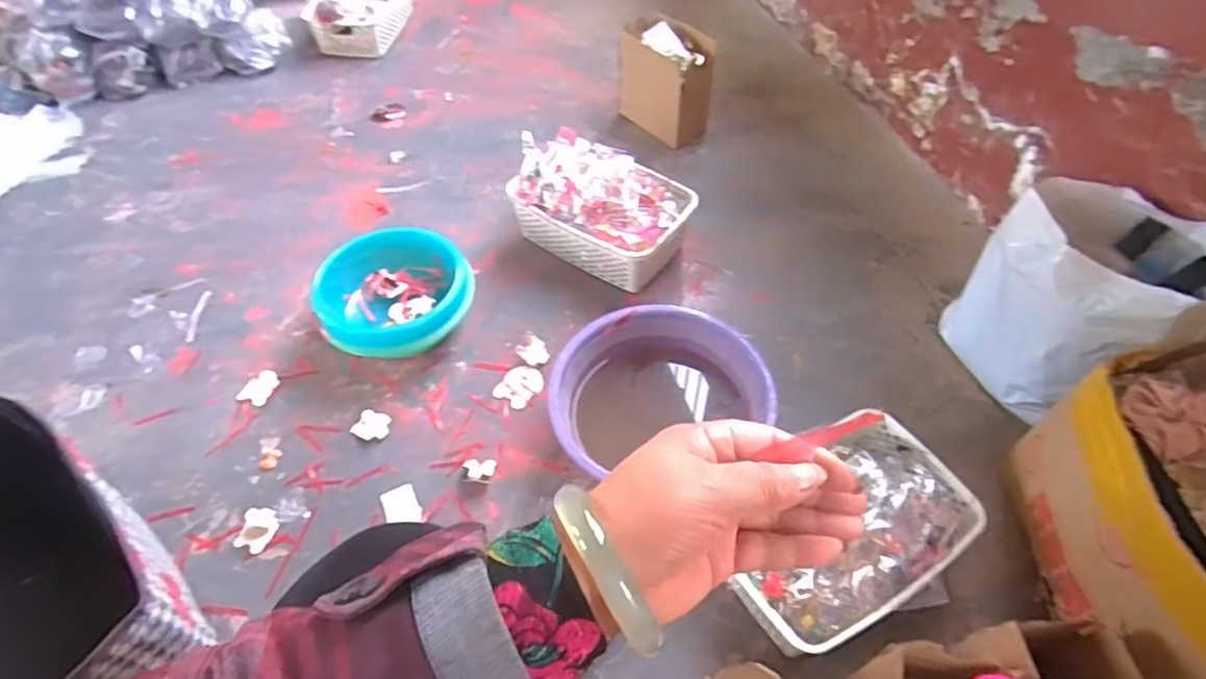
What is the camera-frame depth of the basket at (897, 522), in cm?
78.6
